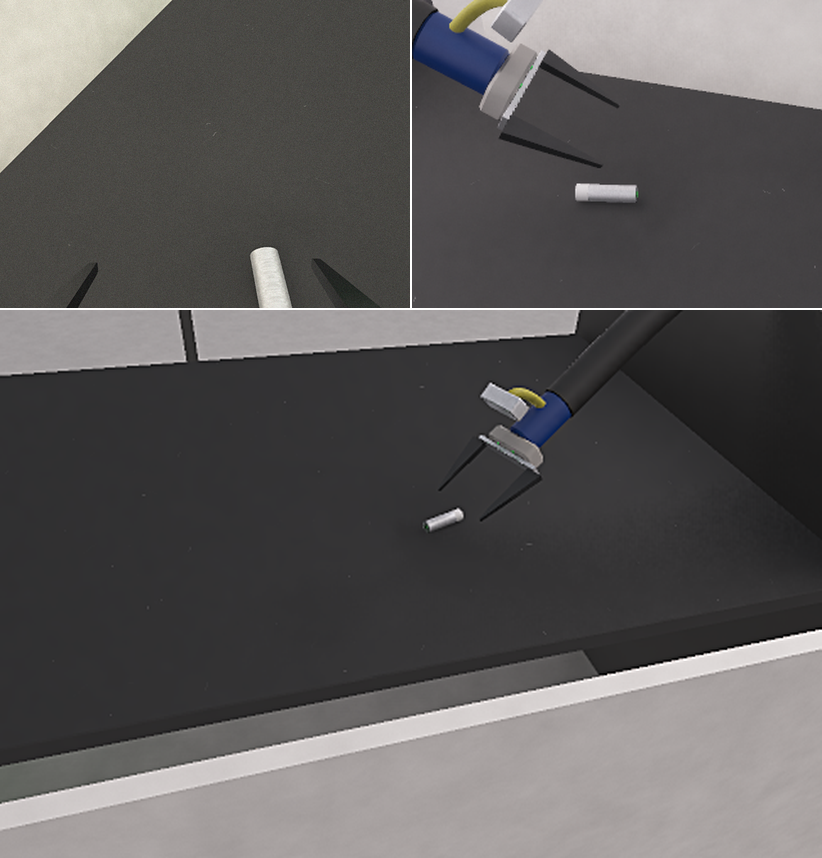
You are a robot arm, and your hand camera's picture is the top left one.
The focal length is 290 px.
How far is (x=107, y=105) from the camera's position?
1.164 ft

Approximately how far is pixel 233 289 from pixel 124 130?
20.2 centimetres

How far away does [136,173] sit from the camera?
26.7cm

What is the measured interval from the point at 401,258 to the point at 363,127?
13.4 cm

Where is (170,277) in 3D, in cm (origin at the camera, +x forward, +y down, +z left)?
(19.5, 8.3, 2.3)

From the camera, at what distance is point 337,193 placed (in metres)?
0.230

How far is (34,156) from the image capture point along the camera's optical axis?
299 mm

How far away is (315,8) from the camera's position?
20.21 inches

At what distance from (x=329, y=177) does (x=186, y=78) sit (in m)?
0.225

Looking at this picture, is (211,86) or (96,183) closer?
(96,183)

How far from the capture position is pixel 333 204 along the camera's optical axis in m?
0.223

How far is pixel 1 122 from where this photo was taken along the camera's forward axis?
21.09 inches

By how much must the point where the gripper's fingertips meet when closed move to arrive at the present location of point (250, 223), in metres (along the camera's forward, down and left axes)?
(0.084, 0.001, -0.034)

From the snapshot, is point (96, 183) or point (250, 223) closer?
point (250, 223)

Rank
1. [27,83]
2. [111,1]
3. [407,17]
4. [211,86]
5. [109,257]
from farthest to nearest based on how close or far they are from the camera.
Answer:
[111,1], [27,83], [407,17], [211,86], [109,257]

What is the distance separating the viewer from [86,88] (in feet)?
1.277

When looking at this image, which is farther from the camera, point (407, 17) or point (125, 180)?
point (407, 17)

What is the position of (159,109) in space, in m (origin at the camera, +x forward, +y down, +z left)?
(0.337, -0.051, 0.053)

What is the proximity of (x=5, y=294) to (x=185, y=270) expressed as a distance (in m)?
0.124

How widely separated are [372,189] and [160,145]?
19.2 cm

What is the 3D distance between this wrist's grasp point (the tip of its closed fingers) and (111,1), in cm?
86.8

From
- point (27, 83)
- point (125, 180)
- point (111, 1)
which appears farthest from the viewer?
point (111, 1)

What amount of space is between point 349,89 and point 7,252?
363 millimetres

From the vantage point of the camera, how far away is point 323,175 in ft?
0.803

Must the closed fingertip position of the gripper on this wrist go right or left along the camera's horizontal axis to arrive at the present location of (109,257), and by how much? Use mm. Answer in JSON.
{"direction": "left", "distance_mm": 70}

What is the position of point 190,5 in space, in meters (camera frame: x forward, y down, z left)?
(0.594, -0.305, 0.031)
